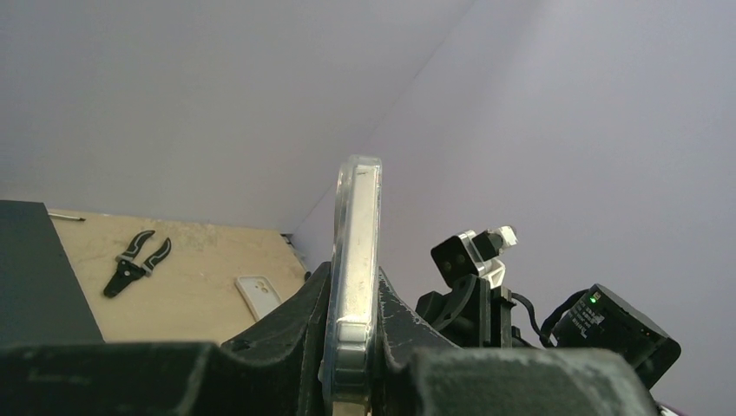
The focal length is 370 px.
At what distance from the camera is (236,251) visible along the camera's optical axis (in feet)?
2.586

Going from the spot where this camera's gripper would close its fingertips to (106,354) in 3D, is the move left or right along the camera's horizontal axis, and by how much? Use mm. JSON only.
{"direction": "left", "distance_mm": 16}

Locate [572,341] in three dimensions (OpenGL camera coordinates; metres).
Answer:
(0.150, -0.098, -0.278)

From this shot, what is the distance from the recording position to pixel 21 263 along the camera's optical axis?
427 millimetres

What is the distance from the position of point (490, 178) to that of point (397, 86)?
314 mm

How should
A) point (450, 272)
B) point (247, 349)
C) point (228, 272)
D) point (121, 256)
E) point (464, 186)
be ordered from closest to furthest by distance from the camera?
1. point (247, 349)
2. point (450, 272)
3. point (121, 256)
4. point (228, 272)
5. point (464, 186)

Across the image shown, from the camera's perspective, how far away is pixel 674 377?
1.924 ft

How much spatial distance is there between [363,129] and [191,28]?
46.1cm

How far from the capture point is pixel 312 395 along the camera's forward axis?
7.9cm

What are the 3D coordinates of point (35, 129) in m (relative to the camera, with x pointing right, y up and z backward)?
(-0.447, 0.108, -0.486)

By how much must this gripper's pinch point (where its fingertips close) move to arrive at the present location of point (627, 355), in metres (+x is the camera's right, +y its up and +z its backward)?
(0.182, -0.075, -0.105)

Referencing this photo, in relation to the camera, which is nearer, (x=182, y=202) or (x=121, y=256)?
(x=121, y=256)

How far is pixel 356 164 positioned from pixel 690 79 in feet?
2.481

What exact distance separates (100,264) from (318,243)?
51.7 cm

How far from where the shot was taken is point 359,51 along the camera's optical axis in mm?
737

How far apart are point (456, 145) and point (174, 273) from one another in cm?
61.2

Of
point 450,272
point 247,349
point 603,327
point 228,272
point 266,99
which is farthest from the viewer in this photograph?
point 228,272

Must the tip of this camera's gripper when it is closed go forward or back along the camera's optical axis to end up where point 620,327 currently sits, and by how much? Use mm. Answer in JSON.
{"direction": "forward", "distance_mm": 110}

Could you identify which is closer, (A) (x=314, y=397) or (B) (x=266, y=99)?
(A) (x=314, y=397)

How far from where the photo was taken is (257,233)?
35.47 inches

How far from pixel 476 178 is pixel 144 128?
2.028 feet

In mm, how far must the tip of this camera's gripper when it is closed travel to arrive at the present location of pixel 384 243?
747

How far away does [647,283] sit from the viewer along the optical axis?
61.6 cm

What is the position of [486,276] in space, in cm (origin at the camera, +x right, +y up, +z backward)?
(9.3, -5.4, -30.6)

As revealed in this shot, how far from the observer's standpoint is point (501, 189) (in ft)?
2.498

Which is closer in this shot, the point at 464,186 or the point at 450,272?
the point at 450,272

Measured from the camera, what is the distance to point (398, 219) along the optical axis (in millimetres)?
879
